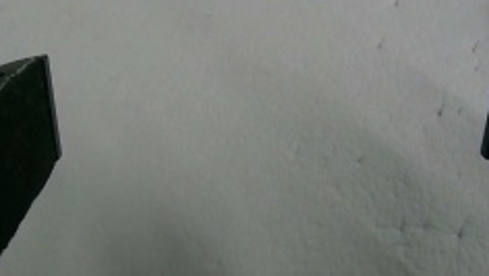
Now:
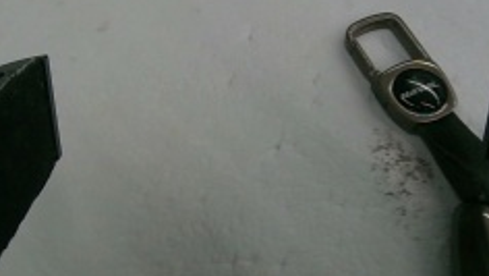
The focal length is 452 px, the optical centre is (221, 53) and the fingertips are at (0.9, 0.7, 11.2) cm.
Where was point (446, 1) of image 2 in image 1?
out of view
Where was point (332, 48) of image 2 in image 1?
out of view
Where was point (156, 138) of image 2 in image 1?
[303, 95]
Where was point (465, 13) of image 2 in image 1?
out of view
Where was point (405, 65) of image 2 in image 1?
out of view
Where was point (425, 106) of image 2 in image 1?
out of view
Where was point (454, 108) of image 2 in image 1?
out of view
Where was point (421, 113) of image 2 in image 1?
out of view
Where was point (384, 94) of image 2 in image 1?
out of view
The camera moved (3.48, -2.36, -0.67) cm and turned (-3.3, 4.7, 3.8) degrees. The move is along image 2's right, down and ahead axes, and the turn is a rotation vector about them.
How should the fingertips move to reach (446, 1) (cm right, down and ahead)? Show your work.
Match in image 1: out of view, so can't triangulate
Depth by eye ≈ 16.3 cm
Right of the camera = (x - centre x) * depth / focal length = (446 - 221) * 16.3 / 452 = 8.1 cm
Down from the camera = (y - centre y) * depth / focal length = (1 - 53) * 16.3 / 452 = -1.9 cm
From the fingertips = (right, down, depth) - fingertips = (8.1, -1.9, 16.3) - (0.9, 0.7, 11.2) = (7.2, -2.6, 5.1) cm
Between the fingers? no
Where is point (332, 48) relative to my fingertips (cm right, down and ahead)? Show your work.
Match in image 1: out of view, so can't triangulate
Depth by eye ≈ 15.7 cm
Right of the camera = (x - centre x) * depth / focal length = (332 - 221) * 15.7 / 452 = 3.9 cm
Down from the camera = (y - centre y) * depth / focal length = (48 - 53) * 15.7 / 452 = -0.2 cm
From the fingertips = (right, down, depth) - fingertips = (3.9, -0.2, 15.7) - (0.9, 0.7, 11.2) = (3.0, -0.9, 4.5) cm
Between the fingers? no
